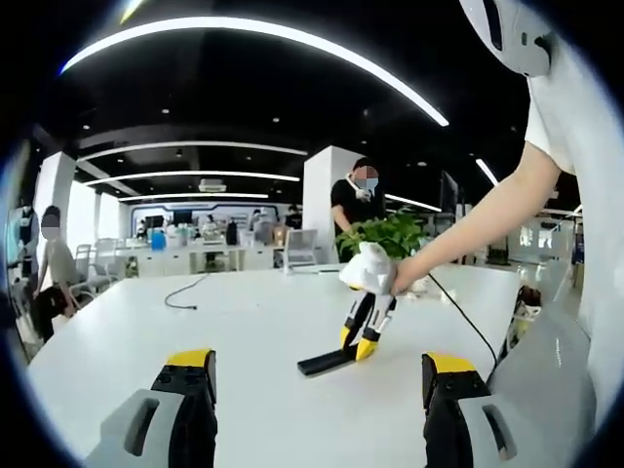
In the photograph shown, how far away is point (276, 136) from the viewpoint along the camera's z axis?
2914mm

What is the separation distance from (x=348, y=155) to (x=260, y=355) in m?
3.557

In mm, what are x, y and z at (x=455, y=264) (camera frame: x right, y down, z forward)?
(974, 99, 1292)

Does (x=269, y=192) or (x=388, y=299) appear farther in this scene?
(x=269, y=192)

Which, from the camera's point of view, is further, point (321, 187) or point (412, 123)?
point (321, 187)

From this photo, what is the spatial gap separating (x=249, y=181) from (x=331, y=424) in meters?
5.004

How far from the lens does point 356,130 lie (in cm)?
274.3

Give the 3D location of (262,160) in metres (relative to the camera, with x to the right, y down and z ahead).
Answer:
(-1.246, -1.870, 3.836)

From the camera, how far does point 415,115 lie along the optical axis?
2.174 m

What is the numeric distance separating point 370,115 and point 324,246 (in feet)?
6.857

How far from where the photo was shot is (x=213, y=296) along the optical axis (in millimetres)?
626

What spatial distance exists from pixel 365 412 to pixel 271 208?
15.338 ft

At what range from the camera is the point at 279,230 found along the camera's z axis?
319.7 cm

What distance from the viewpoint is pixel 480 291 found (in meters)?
0.664

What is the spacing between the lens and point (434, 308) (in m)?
0.542

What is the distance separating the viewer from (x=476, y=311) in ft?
1.572

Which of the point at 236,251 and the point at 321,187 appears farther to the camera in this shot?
the point at 321,187
